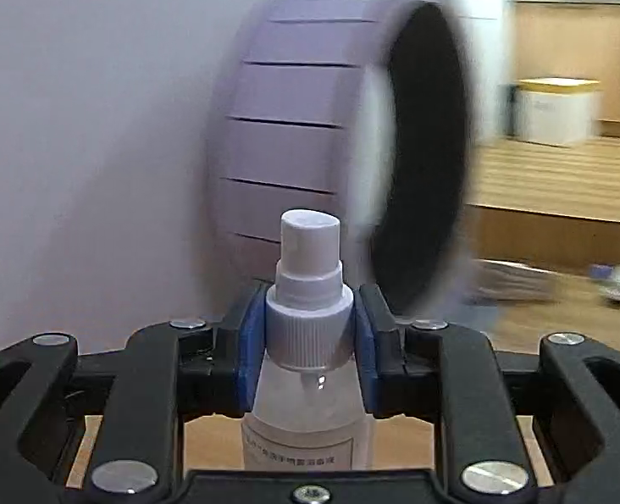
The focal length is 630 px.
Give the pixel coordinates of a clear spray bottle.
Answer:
[307,396]

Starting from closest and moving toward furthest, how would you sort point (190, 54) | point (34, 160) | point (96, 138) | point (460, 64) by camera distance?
point (34, 160) < point (96, 138) < point (190, 54) < point (460, 64)

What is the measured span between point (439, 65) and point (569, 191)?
92.6cm

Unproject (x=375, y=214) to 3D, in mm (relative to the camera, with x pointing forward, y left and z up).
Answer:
(1839, -190, 107)

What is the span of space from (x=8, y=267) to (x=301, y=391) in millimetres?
963

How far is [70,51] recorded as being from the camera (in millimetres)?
992

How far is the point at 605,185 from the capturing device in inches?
90.05

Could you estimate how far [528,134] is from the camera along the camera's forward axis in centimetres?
304.2

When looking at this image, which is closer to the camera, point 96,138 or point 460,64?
point 96,138

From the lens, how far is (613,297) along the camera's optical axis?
1.706m

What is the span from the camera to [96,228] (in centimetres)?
112.5

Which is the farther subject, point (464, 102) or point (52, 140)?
point (464, 102)

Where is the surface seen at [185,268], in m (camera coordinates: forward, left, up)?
(1.353, 0.266, -0.040)

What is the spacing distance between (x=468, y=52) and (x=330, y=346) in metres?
1.553

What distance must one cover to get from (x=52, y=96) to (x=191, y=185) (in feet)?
1.322

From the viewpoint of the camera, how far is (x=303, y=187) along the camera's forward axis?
1108 millimetres

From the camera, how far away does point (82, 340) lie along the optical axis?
114.0 cm

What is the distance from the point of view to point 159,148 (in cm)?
122.3
